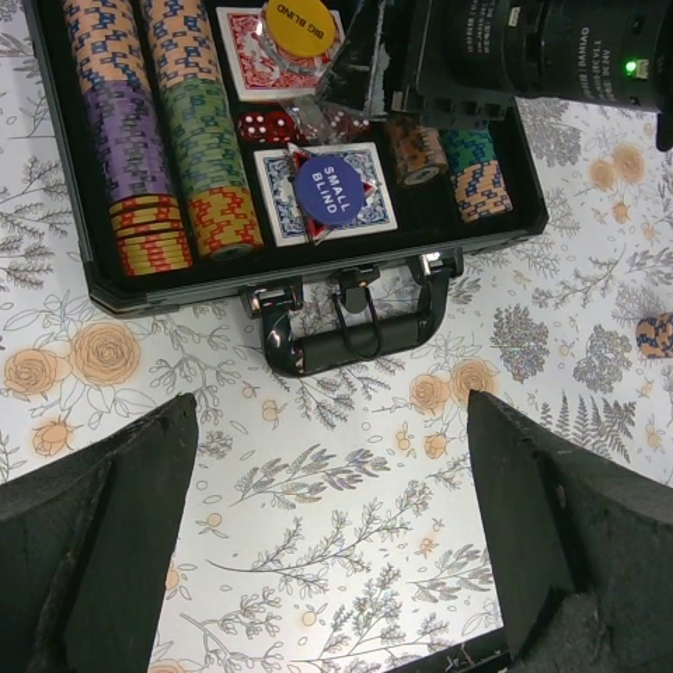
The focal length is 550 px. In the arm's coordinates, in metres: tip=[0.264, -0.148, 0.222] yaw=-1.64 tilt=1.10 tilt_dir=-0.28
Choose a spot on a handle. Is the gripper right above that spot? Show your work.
Handle: at (306, 356)
Spot straight below the gripper: (208, 431)
Gap right in the picture ≈ 0.056 m
Gap up in the picture ≈ 0.047 m
Picture right, in the arm's axes = (cos(yaw), sin(yaw)) = (cos(-1.64), sin(-1.64)) = (-0.069, -0.998)
Picture up, in the arm's axes = (-sin(yaw), cos(yaw)) = (0.998, -0.069)
Move = gap right × picture right + gap up × picture up = 0.056 × (-0.069, -0.998) + 0.047 × (0.998, -0.069) = (0.043, -0.059) m
New position = tip + move = (0.264, -0.148) + (0.043, -0.059) = (0.307, -0.207) m
Distance to move = √(0.043² + (-0.059)²) = 0.073 m
Lined up (within 0.02 m)? 0.073 ≥ 0.02, so no
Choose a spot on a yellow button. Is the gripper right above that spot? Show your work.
Yellow button: at (299, 24)
Spot straight below the gripper: (208, 431)
Gap right in the picture ≈ 0.042 m
Gap up in the picture ≈ 0.268 m
Picture right, in the arm's axes = (cos(yaw), sin(yaw)) = (cos(-1.64), sin(-1.64)) = (-0.069, -0.998)
Picture up, in the arm's axes = (-sin(yaw), cos(yaw)) = (0.998, -0.069)
Move = gap right × picture right + gap up × picture up = 0.042 × (-0.069, -0.998) + 0.268 × (0.998, -0.069) = (0.265, -0.060) m
New position = tip + move = (0.264, -0.148) + (0.265, -0.060) = (0.529, -0.208) m
Distance to move = √(0.265² + (-0.060)²) = 0.272 m
Lined up (within 0.02 m)? 0.272 ≥ 0.02, so no
